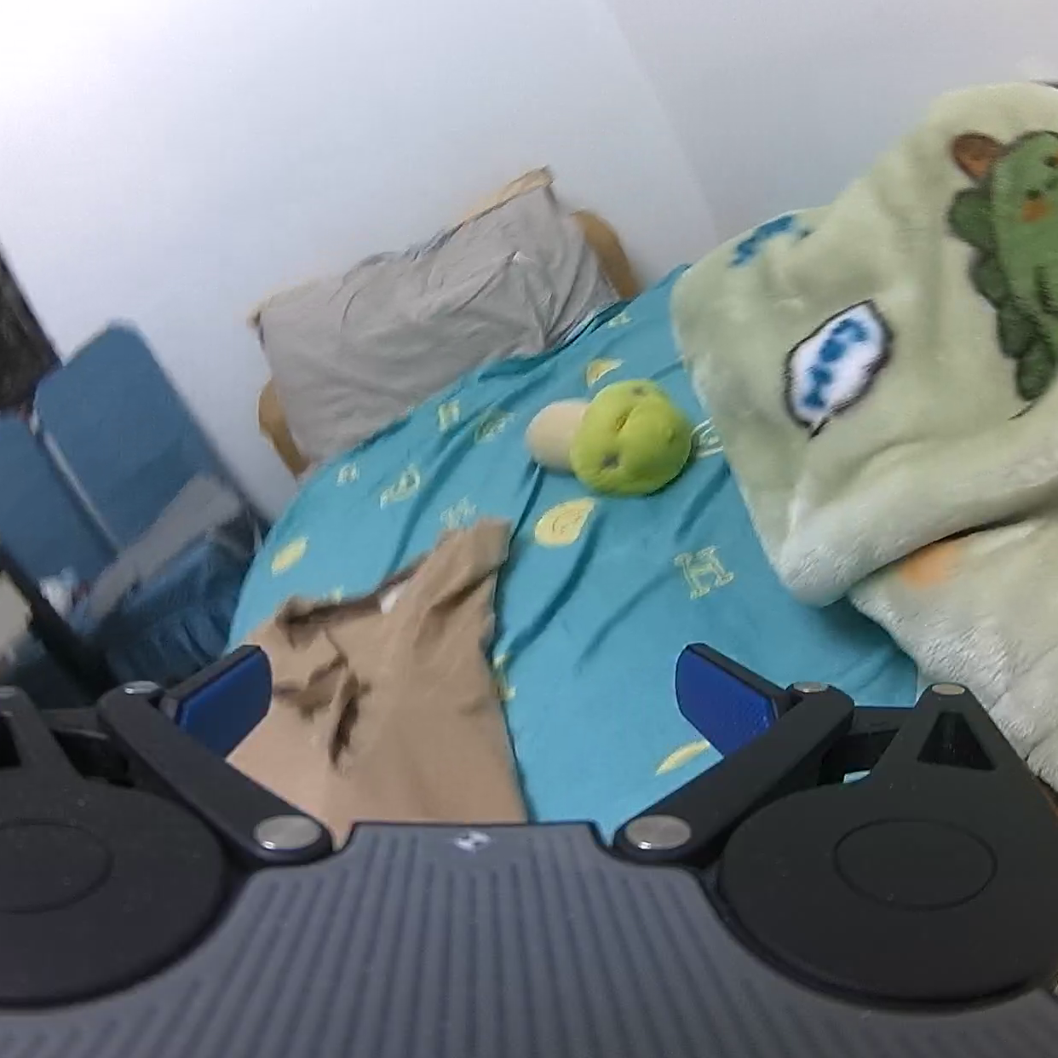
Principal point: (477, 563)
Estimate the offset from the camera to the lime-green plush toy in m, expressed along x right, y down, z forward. [0.145, -0.060, 0.598]
